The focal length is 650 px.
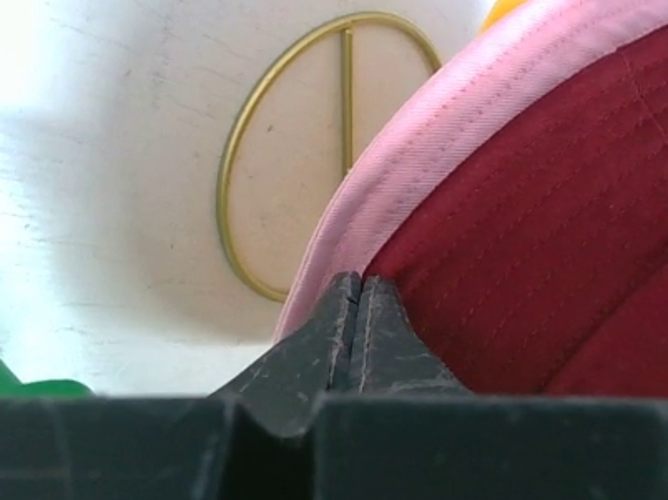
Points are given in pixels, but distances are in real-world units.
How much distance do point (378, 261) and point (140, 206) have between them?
12.7cm

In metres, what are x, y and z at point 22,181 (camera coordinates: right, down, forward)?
(-0.098, -0.022, 0.213)

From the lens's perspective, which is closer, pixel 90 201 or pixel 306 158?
pixel 90 201

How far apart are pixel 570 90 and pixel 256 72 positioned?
0.14 metres

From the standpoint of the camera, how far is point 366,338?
0.10 metres

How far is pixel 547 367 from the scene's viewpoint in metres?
0.15

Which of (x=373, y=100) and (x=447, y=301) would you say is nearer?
(x=447, y=301)

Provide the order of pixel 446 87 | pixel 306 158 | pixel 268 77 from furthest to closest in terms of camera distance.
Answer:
1. pixel 306 158
2. pixel 268 77
3. pixel 446 87

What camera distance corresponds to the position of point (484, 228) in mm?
147

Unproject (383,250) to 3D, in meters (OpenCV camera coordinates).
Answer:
(0.012, 0.000, 0.150)

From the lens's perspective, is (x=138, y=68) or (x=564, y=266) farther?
(x=138, y=68)

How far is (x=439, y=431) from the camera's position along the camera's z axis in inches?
1.33

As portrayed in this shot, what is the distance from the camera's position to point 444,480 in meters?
0.03

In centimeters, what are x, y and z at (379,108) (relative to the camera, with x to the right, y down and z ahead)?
(2.2, -6.8, 31.1)

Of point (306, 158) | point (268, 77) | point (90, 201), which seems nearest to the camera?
point (90, 201)

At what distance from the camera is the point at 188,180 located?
25.5 cm

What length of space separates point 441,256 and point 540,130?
0.04 m

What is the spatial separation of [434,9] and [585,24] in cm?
17.3

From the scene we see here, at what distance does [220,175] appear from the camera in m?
0.26

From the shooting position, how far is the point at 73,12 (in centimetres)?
19.9

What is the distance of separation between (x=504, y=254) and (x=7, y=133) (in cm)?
15.2

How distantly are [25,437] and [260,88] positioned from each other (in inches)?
9.20

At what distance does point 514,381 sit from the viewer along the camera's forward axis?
0.15m
